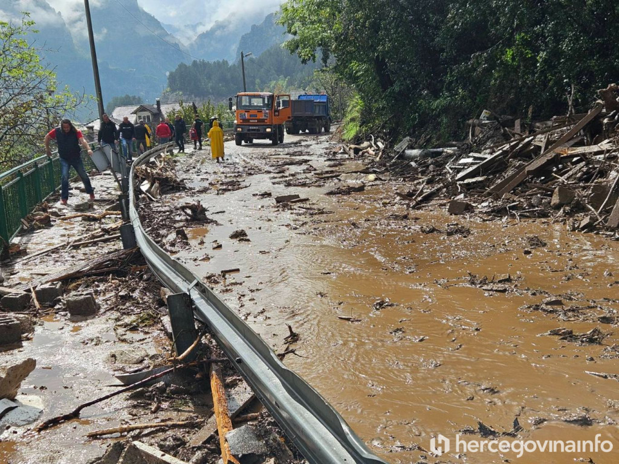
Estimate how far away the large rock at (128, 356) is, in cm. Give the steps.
Edge pixels: (110, 357), (147, 354)
Actual span ≈ 34.8 cm
Apparent span = √((147 − 110)² + (357 − 354)²) = 37 px
Focal length ≈ 510 px
Depth = focal length × actual span ÷ apparent span = 510 × 34.8 ÷ 37 = 479.7 cm
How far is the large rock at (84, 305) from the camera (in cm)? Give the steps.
Edge pixels: (65, 305), (99, 305)
Actual span ≈ 38.7 cm
Apparent span = 99 − 65 = 34 px
Depth = focal length × actual span ÷ apparent span = 510 × 38.7 ÷ 34 = 580.5 cm
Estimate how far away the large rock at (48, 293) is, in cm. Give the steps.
Edge pixels: (34, 292), (63, 292)
Actual span ≈ 35.1 cm
Apparent span = 63 − 34 = 29 px
Depth = focal length × actual span ÷ apparent span = 510 × 35.1 ÷ 29 = 617.3 cm
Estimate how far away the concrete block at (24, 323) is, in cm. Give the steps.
Edge pixels: (20, 314), (31, 332)
Actual span ≈ 23.4 cm
Apparent span = √((31 − 20)² + (332 − 314)²) = 21 px
Depth = focal length × actual span ÷ apparent span = 510 × 23.4 ÷ 21 = 568.3 cm
